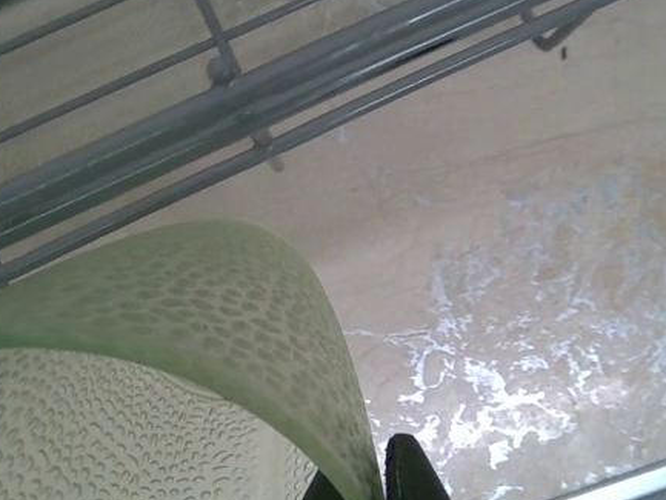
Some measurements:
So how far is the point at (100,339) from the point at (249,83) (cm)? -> Around 5.0 cm, point to point.
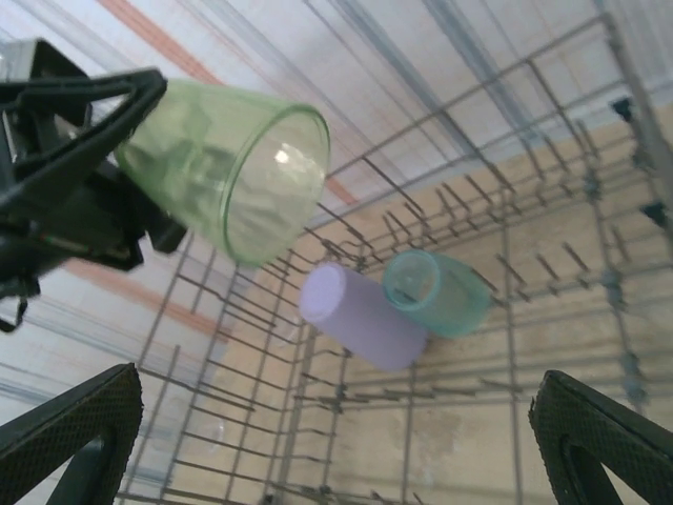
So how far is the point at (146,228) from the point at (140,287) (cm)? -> Around 62.6 cm, point to point.
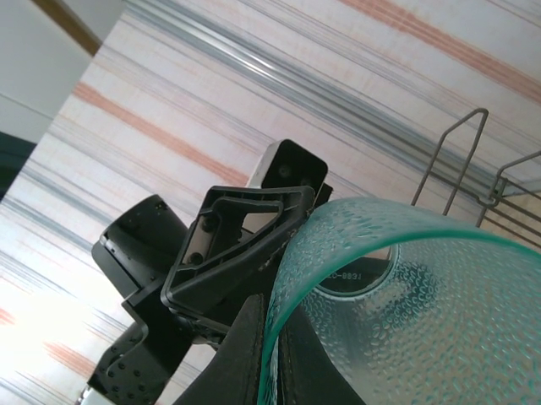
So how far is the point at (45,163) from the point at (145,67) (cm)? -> Around 32.1 cm, point to point.
